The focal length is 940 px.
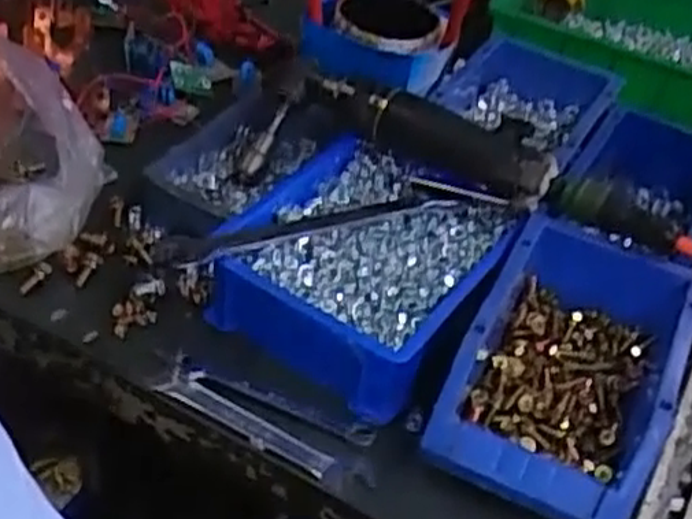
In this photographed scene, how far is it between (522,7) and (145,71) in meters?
0.36

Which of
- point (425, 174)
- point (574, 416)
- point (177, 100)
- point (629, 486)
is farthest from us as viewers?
point (177, 100)

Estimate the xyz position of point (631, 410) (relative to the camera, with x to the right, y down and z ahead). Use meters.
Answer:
(0.164, 0.087, 0.551)

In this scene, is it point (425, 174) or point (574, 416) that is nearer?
point (574, 416)

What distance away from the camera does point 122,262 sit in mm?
614

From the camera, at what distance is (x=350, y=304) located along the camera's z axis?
0.57 meters

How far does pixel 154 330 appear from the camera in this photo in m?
0.58

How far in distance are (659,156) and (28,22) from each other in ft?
1.67

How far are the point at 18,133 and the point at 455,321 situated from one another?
370 millimetres

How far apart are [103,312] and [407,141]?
0.23 metres

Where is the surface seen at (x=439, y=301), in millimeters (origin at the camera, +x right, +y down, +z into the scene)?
(55, 26, 567)

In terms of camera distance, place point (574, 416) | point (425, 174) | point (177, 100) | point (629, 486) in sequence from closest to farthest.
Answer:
point (629, 486) → point (574, 416) → point (425, 174) → point (177, 100)

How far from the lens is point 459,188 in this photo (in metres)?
0.62

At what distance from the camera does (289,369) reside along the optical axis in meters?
0.57

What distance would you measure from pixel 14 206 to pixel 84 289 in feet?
0.25

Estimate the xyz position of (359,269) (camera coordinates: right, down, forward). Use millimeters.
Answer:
(8, 6, 592)

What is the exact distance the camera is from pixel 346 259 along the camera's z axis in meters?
0.59

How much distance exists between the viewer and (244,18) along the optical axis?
812mm

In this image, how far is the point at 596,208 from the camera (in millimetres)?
596

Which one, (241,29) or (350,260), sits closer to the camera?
(350,260)

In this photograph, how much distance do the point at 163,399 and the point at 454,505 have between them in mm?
173

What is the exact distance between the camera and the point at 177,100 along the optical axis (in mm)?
763

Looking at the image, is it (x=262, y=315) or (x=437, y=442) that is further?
(x=262, y=315)
